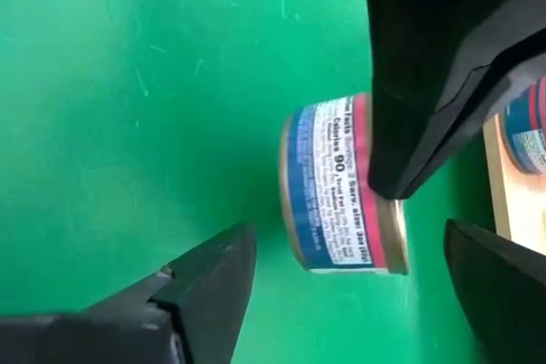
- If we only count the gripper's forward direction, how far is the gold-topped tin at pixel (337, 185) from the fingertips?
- Approximately 1.0 in.
